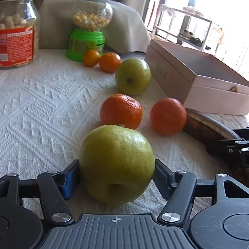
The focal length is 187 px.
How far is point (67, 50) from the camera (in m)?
0.38
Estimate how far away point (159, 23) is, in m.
2.71
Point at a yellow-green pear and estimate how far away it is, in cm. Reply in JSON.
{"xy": [115, 158], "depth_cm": 10.8}
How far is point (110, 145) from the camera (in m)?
0.11
